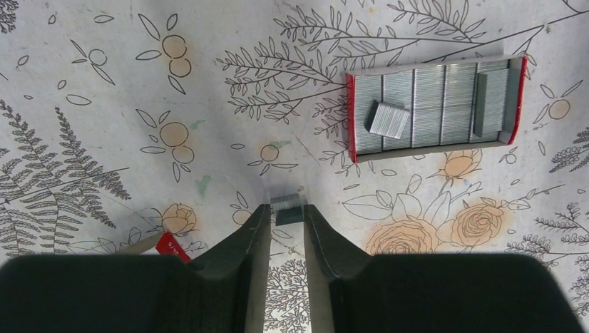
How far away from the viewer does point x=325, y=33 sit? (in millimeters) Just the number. 123
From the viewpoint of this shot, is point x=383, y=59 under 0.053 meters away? no
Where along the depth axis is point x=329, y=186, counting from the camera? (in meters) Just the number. 0.148
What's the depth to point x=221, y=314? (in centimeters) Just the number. 5.4
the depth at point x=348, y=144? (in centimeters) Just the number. 14.0
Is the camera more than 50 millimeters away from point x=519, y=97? yes
